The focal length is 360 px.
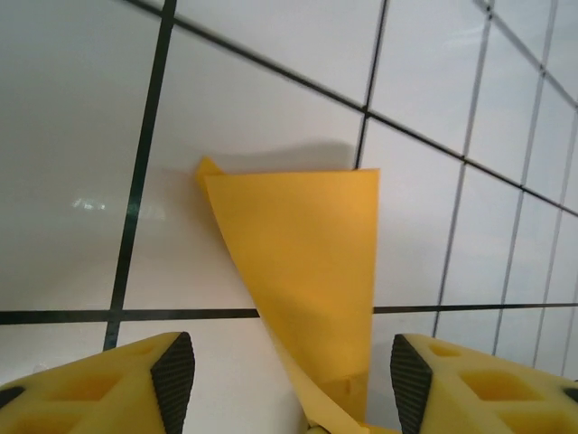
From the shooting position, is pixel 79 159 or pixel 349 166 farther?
pixel 349 166

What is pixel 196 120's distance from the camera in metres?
0.13

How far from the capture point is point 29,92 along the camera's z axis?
98 mm

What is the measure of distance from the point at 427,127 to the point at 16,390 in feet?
0.70

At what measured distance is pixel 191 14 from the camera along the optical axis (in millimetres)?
122

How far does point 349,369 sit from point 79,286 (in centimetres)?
13.3

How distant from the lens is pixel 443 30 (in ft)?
0.68

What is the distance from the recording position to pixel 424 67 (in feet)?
0.66

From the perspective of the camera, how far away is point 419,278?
0.22 m

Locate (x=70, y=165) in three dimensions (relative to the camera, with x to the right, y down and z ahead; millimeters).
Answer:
(-64, -16, 105)

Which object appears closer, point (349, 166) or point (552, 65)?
point (349, 166)

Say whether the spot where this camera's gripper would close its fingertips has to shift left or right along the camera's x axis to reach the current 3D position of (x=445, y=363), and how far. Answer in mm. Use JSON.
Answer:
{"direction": "right", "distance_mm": 31}

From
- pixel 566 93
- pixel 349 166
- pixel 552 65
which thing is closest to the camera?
pixel 349 166

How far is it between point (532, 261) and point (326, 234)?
0.27 metres

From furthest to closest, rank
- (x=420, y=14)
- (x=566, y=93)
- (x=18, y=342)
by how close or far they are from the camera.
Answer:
1. (x=566, y=93)
2. (x=420, y=14)
3. (x=18, y=342)

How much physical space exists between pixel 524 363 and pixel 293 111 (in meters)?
0.34

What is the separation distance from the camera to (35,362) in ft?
0.34

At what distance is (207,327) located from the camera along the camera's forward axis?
137mm

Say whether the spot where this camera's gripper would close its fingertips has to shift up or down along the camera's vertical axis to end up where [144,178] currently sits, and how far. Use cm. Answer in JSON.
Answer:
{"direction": "up", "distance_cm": 4.8}

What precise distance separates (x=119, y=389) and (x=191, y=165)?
8.0 cm

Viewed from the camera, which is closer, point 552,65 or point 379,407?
point 379,407

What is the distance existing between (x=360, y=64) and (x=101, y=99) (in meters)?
0.12

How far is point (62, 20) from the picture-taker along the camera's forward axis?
0.329ft

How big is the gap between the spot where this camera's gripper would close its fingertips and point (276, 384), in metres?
0.08

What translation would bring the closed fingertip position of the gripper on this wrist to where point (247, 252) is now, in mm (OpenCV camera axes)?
(-17, -21, 48)

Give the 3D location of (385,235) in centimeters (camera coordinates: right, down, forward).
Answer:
(5.3, 0.9, 19.5)

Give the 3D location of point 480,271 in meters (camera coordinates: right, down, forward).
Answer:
(0.145, 0.039, 0.267)
